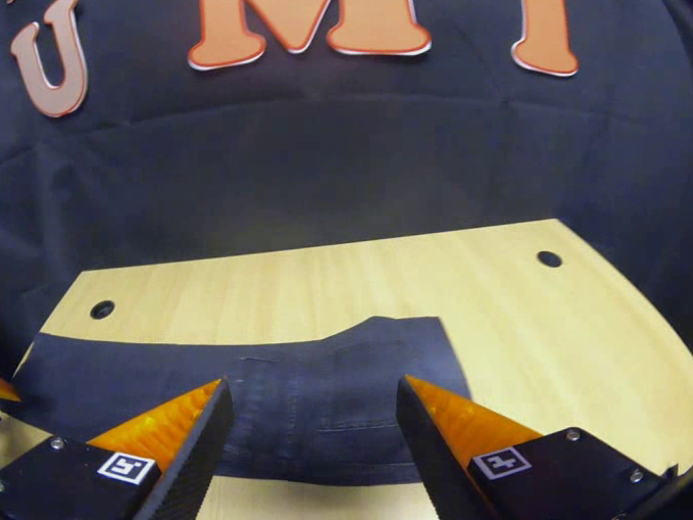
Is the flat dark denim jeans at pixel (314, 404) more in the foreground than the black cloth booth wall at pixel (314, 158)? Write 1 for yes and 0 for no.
1
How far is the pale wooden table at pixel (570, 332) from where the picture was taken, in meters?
about 0.395 m
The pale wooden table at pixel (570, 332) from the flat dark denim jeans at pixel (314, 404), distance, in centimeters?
about 37.7 cm
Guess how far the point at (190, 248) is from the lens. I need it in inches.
about 23.4 in
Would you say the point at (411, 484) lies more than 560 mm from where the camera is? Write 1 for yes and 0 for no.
0
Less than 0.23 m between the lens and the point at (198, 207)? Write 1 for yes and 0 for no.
0
